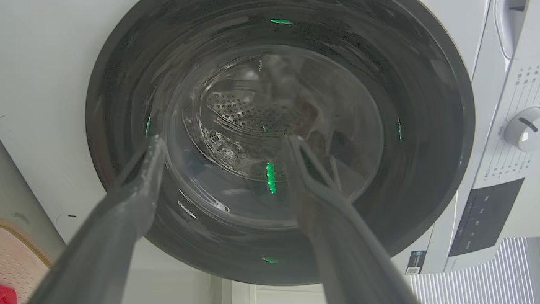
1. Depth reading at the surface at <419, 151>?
40.6 cm.
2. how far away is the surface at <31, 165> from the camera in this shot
50.8 cm.
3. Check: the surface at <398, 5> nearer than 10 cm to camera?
No.
